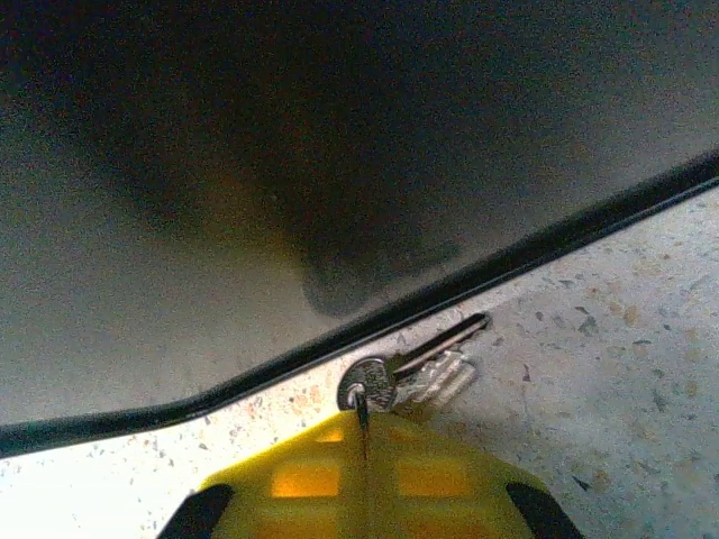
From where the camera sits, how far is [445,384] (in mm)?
97

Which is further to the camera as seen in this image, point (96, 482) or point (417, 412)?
point (96, 482)

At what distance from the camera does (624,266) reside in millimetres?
84

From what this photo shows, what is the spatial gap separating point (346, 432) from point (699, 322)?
0.066 meters

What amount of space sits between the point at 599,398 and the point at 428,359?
0.114 ft

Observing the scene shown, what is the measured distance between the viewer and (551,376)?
8.7 centimetres

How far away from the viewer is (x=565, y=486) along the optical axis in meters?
0.082

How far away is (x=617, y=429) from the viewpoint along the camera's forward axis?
3.15 inches

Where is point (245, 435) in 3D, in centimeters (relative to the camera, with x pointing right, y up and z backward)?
(-3.2, -4.5, -12.2)

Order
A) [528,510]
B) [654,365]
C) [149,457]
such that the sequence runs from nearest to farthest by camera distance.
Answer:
1. [528,510]
2. [654,365]
3. [149,457]

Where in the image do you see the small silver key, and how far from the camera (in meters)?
(388, 376), 0.103 meters

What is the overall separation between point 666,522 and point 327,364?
7.4 centimetres

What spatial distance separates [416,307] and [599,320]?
0.122ft

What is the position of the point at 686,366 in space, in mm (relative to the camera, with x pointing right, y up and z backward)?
(57, -16, -77)

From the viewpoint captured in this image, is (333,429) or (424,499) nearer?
(424,499)

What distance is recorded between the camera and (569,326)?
8.7cm

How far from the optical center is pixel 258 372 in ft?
0.382

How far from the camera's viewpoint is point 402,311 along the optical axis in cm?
10.1
